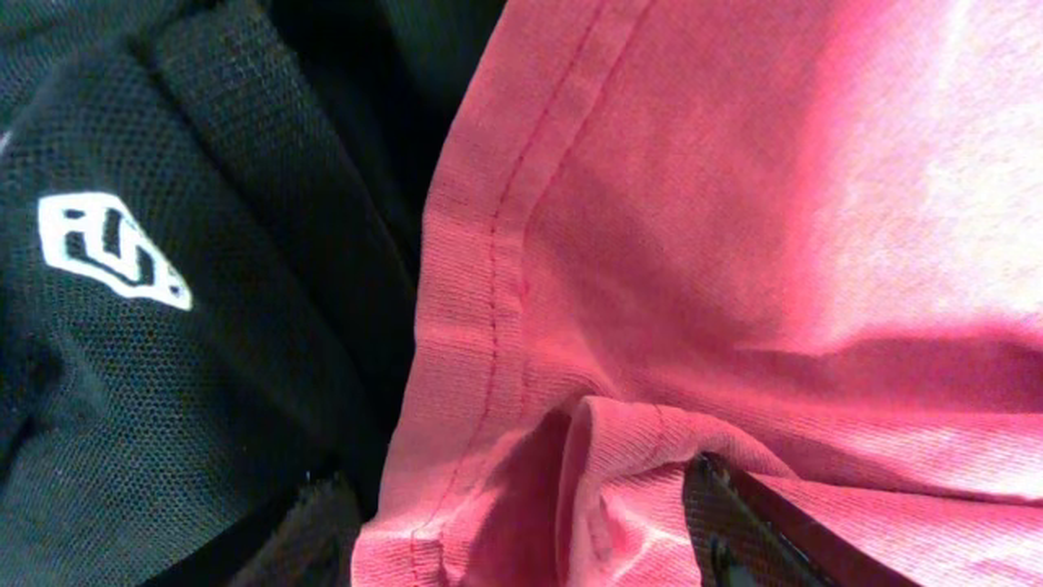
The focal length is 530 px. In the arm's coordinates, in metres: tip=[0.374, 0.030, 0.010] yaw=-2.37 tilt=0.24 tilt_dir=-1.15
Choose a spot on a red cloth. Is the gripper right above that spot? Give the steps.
Red cloth: at (734, 276)
Spot straight below the gripper: (519, 475)
Gap right in the image ≈ 0.041 m
Gap up in the image ≈ 0.035 m
Image right, in the arm's axes = (cos(yaw), sin(yaw)) = (cos(-2.37), sin(-2.37)) = (-0.717, -0.697)
Image up, in the arm's axes = (-sin(yaw), cos(yaw)) = (0.697, -0.717)
Move = gap right × image right + gap up × image up = 0.041 × (-0.717, -0.697) + 0.035 × (0.697, -0.717) = (-0.005, -0.054) m
New position = tip + move = (0.374, 0.030) + (-0.005, -0.054) = (0.369, -0.024) m
Distance to move = √((-0.005)² + (-0.054)²) = 0.054 m
Lined up (within 0.02 m)? 0.054 ≥ 0.02, so no
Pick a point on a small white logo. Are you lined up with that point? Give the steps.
Small white logo: at (95, 243)
Spot straight below the gripper: (519, 475)
Gap right in the image ≈ -0.058 m
Gap up in the image ≈ 0.044 m
Image right, in the arm's axes = (cos(yaw), sin(yaw)) = (cos(-2.37), sin(-2.37)) = (-0.717, -0.697)
Image up, in the arm's axes = (-sin(yaw), cos(yaw)) = (0.697, -0.717)
Move = gap right × image right + gap up × image up = -0.058 × (-0.717, -0.697) + 0.044 × (0.697, -0.717) = (0.072, 0.009) m
New position = tip + move = (0.374, 0.030) + (0.072, 0.009) = (0.446, 0.039) m
Distance to move = √(0.072² + 0.009²) = 0.073 m
Lined up (within 0.02 m)? 0.073 ≥ 0.02, so no
